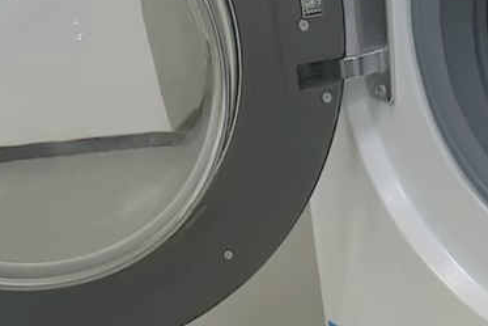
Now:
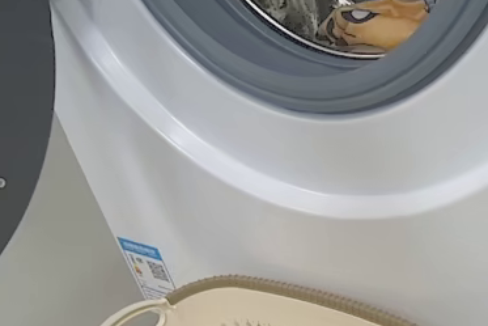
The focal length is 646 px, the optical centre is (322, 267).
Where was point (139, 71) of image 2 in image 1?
[406, 179]
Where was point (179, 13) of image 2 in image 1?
[470, 138]
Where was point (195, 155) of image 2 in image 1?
[442, 271]
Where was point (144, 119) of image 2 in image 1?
[399, 226]
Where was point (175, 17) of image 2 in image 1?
[464, 141]
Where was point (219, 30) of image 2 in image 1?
out of view
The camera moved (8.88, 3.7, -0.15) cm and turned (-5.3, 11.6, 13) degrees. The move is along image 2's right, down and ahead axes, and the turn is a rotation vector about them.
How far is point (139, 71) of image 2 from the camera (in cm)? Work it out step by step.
In image 1: (406, 179)
Lens distortion: small
With the camera's turn undone = (406, 179) rotated by (5.3, -11.6, -13) degrees = (247, 116)
Shift in x = 247 - 139 = 108 px
Pixels from centre = 247 - 322 = -75 px
Depth = (focal length * move right - pixels from centre * move ahead) / shift = (646 * 8.88 - (-75) * (-0.15)) / 108 = (5736.48 - 11.25) / 108 = 5725.23 / 108 = 53.0 cm
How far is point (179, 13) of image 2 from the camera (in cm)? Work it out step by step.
In image 1: (470, 138)
Lens distortion: small
With the camera's turn undone = (470, 138) rotated by (5.3, -11.6, -13) degrees = (300, 63)
Shift in x = 300 - 179 = 121 px
Pixels from centre = 300 - 322 = -22 px
Depth = (focal length * move right - pixels from centre * move ahead) / shift = (646 * 8.88 - (-22) * (-0.15)) / 121 = (5736.48 - 3.3) / 121 = 5733.18 / 121 = 47.4 cm
